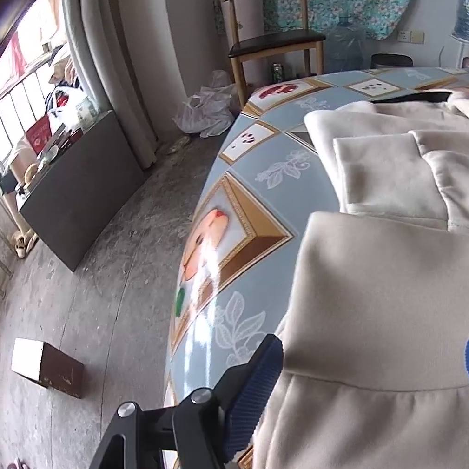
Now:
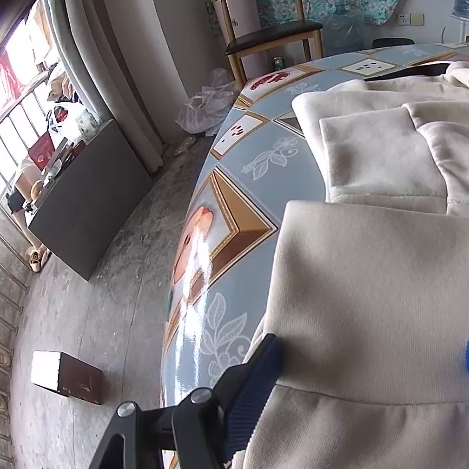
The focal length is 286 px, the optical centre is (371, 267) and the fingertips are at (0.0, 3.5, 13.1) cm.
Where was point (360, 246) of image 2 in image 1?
[373, 252]
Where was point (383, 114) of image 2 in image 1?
[392, 138]
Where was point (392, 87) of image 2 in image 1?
[397, 111]
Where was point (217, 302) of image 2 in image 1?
[235, 300]
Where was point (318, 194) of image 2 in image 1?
[333, 208]
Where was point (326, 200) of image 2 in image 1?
[344, 213]
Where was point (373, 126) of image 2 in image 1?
[385, 149]
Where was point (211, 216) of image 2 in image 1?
[226, 219]
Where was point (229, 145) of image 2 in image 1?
[240, 151]
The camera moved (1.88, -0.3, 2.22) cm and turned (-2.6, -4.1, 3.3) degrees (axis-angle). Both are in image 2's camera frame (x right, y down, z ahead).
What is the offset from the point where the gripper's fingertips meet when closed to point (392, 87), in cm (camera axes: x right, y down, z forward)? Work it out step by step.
Match in image 1: (397, 111)
Lens distortion: significant, but it mostly cancels in the depth
With the camera's turn undone = (397, 111) rotated by (2.6, 4.1, -3.3) degrees = (409, 90)
Disparity in x = 409 - 392 = 17 px
Pixels from centre = 409 - 371 = 38 px
Depth = (focal length × move right - pixels from centre × move ahead) / disparity = (286 × 1.88 - 38 × 2.22) / 17 = (537.68 - 84.36) / 17 = 453.32 / 17 = 26.7 cm
Right of the camera ≈ 2.3 cm
Down from the camera ≈ -19.5 cm
Offset = (right, down, depth) - fingertips = (2.3, -19.5, 26.7) - (0.0, 3.5, 13.1) = (2.3, -23.0, 13.6) cm
Between the fingers? no
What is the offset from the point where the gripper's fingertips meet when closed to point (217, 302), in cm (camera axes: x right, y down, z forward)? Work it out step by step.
Match in image 1: (235, 300)
Lens distortion: too large to triangulate
Depth ≈ 15.6 cm
Right of the camera ≈ -9.4 cm
Down from the camera ≈ 2.2 cm
Offset = (right, down, depth) - fingertips = (-9.4, 2.2, 15.6) - (0.0, 3.5, 13.1) = (-9.4, -1.3, 2.5) cm
Between the fingers? no
